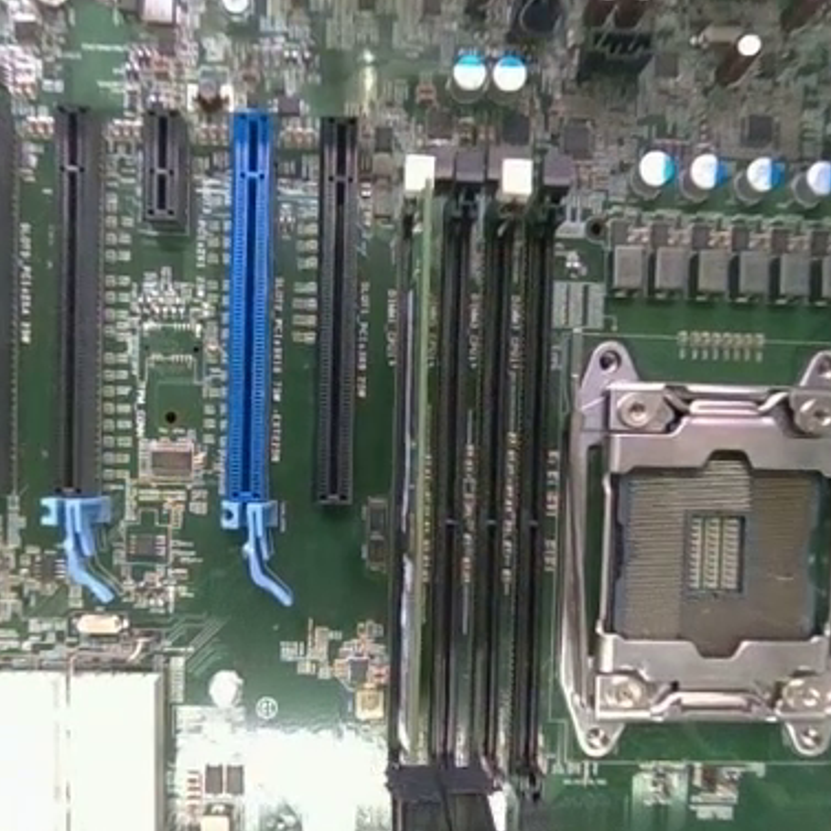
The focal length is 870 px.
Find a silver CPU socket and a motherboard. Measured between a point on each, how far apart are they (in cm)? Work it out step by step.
Silver CPU socket: pixel (717, 556), depth: about 21.6 cm
Motherboard: pixel (329, 391), depth: about 21.0 cm
Gap across the image: about 10.4 cm
Depth gap = 21.6 - 21.0 = 0.6 cm
Total distance = sqrt(gap across the image^2 + depth gap^2) = sqrt(10.4^2 + 0.6^2) = 10.4 cm
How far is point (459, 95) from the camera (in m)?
0.207
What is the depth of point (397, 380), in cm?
21.2
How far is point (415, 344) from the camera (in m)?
0.212
